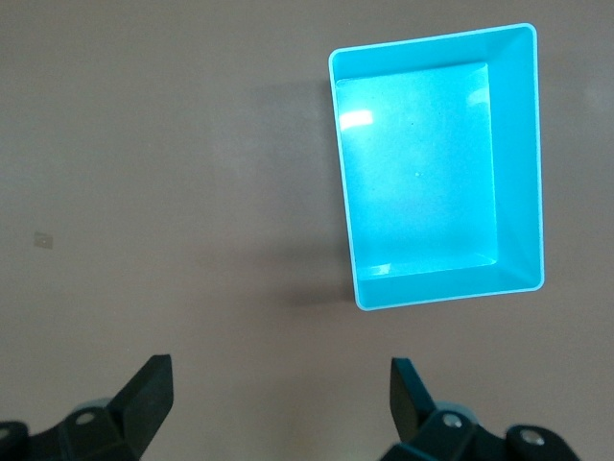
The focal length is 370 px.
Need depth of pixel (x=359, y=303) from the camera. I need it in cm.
It's about 47.7 centimetres away.
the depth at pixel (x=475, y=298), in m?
The depth is 0.574 metres.
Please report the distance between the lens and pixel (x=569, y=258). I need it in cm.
Roughly 56.2 centimetres.
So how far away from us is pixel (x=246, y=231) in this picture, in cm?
56.3 centimetres or so.
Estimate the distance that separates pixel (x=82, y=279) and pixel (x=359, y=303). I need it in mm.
About 433 millimetres apart.
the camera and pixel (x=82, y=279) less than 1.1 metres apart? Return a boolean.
true
